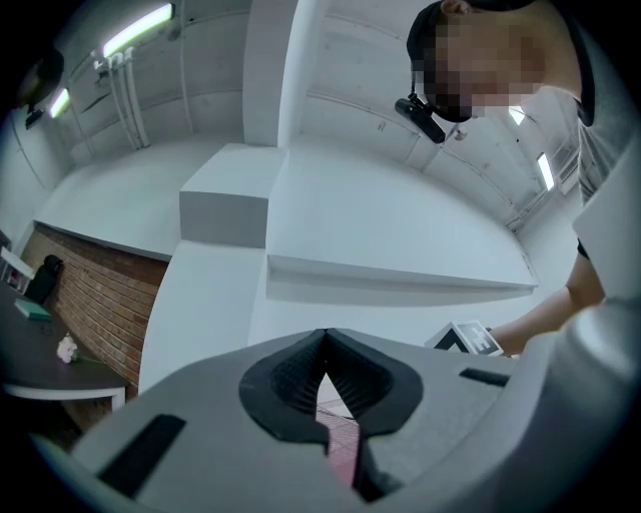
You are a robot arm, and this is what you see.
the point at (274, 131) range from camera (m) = 0.724
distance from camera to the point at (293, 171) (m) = 0.989
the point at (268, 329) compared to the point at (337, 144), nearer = point at (268, 329)
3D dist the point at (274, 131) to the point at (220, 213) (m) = 0.606
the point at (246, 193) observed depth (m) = 0.529
